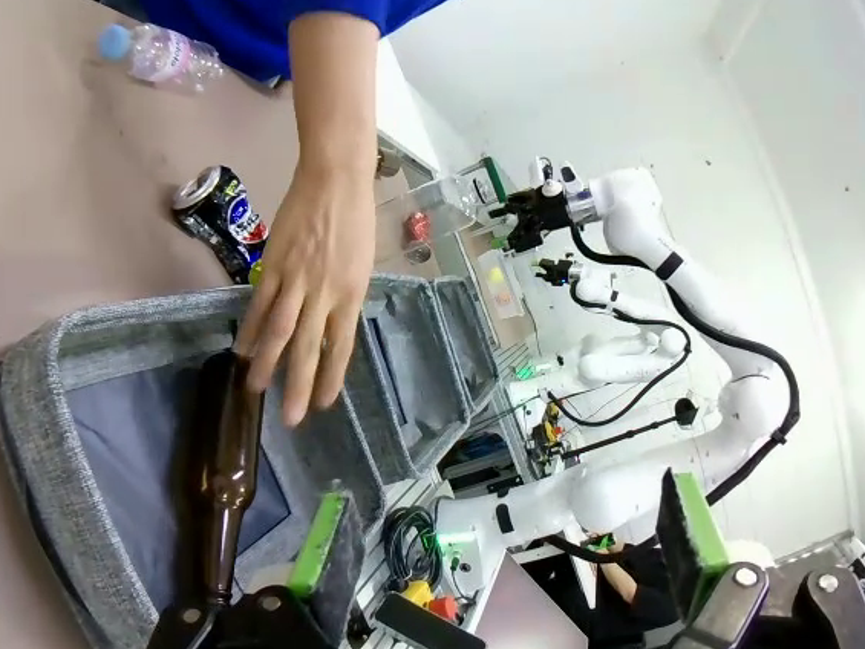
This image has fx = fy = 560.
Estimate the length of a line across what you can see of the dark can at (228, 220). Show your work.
Actual size ~ 5.7 cm
Edge pixels: (206, 242), (249, 200)
Apparent size = sqrt((249 - 206)**2 + (242 - 200)**2) = 60 px
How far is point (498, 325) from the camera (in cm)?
223.0
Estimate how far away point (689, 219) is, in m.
3.43
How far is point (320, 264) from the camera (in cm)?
37.3
